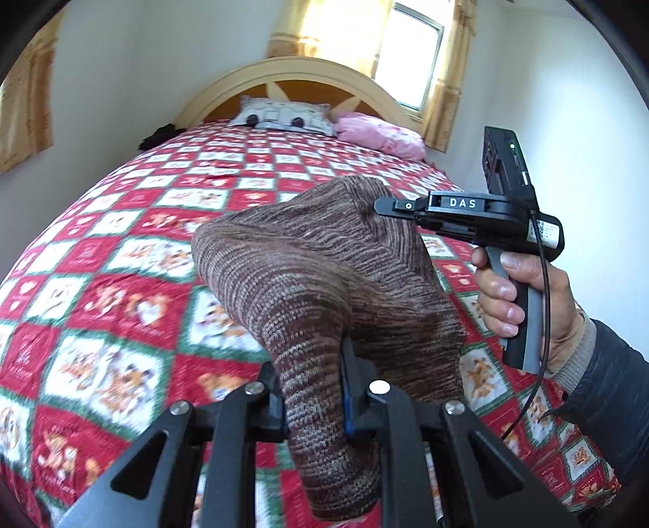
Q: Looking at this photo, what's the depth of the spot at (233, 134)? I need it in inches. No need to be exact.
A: Around 39 inches
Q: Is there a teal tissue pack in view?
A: No
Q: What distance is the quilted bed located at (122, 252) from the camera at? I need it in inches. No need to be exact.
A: Around 11 inches
